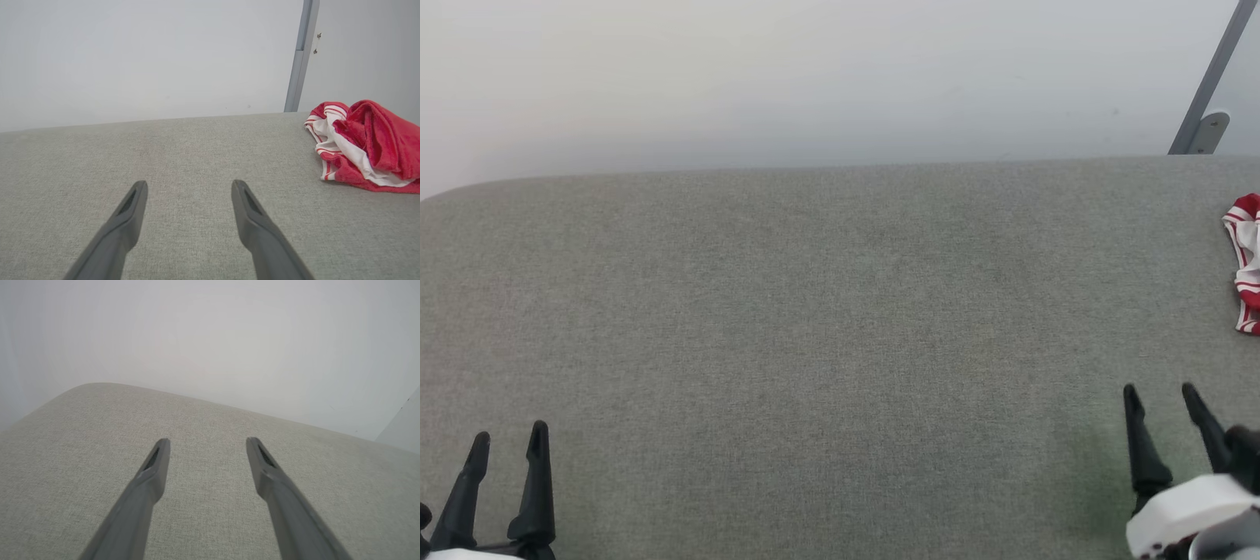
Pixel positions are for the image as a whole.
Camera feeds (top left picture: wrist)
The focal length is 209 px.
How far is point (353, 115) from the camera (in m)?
0.258
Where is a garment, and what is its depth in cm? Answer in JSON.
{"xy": [378, 147], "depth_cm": 22.0}
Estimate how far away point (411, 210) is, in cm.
20.0
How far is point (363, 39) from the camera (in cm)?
51.8
